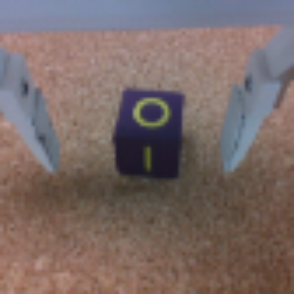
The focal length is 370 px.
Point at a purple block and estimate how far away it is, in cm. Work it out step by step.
Pixel: (148, 138)
Endpoints: (144, 172), (151, 92)
Apparent size = sqrt((151 - 144)**2 + (172 - 92)**2) = 80 px
Actual size ~ 4.4 cm
Depth = focal length * actual size / apparent size = 370 * 4.4 / 80 = 20.4 cm
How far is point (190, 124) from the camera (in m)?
0.238
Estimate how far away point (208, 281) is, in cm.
17.3
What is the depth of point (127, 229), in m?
0.190
